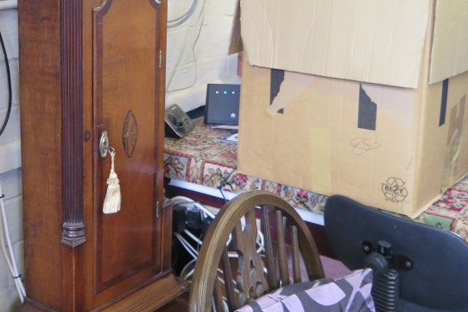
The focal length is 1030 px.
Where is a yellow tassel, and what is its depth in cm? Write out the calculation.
Location: (111, 189)
Endpoints: (111, 213), (112, 148)
Size in pixels = √((112 - 111)² + (213 - 148)²) = 65 px
True size ≈ 16.9 cm
Depth = focal length × true size / size in pixels = 1030 × 16.9 / 65 = 267.8 cm
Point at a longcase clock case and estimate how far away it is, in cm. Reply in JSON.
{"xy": [67, 231], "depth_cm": 262.8}
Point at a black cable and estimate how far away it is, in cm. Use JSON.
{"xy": [9, 90], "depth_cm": 275.4}
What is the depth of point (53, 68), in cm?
257.4
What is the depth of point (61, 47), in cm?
254.0
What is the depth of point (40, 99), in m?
2.628
